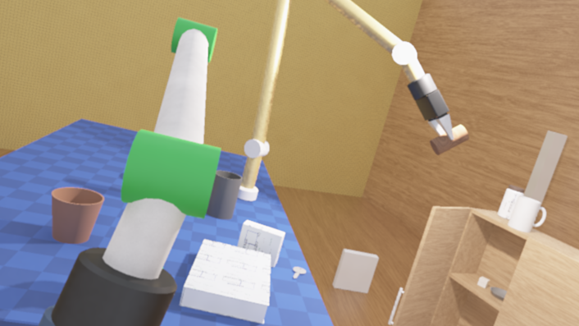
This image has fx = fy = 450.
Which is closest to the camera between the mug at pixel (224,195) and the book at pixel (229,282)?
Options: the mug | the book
the book
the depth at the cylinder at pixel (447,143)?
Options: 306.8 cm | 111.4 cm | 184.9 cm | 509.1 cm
111.4 cm
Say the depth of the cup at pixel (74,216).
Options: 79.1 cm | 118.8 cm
79.1 cm
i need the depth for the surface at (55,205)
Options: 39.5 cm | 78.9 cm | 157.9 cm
78.9 cm
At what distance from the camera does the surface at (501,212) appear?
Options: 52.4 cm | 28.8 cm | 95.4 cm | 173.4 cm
173.4 cm
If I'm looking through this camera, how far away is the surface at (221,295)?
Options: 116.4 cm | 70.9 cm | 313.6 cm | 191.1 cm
70.9 cm
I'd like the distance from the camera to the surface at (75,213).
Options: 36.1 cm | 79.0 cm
79.0 cm
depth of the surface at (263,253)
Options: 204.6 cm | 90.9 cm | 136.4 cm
90.9 cm
